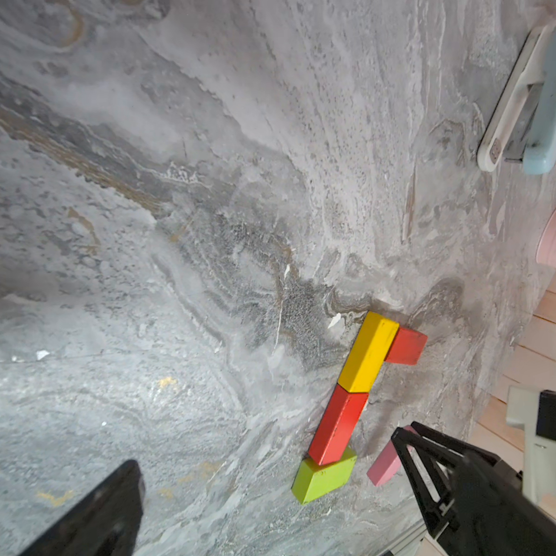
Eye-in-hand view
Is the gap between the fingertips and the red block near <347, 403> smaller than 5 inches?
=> no
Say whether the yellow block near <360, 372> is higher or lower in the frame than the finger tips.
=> The yellow block near <360, 372> is higher in the frame.
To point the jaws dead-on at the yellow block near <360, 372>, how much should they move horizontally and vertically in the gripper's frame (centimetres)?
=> The in-plane displacement from the gripper axis to the yellow block near <360, 372> amounts to 4.5 centimetres to the right and 7.2 centimetres down.
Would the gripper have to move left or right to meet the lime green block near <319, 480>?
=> Right.
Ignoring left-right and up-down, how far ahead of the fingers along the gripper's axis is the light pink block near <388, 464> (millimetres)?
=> The light pink block near <388, 464> is 139 millimetres ahead.
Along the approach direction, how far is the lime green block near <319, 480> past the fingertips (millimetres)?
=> Around 101 millimetres to go.
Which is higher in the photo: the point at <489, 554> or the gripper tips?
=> The gripper tips are higher in the photo.
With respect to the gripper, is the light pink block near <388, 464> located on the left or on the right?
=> The light pink block near <388, 464>? right.
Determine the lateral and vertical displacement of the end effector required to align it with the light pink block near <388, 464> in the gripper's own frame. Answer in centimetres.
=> To line the gripper up with the light pink block near <388, 464> in its own frame, it should move 8.5 centimetres to the right and 19.0 centimetres down.
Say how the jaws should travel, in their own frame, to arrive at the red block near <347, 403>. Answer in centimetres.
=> In gripper coordinates, the offset from the fingertips to the red block near <347, 403> is 3.6 centimetres to the right, 9.5 centimetres down and 11.8 centimetres forward.
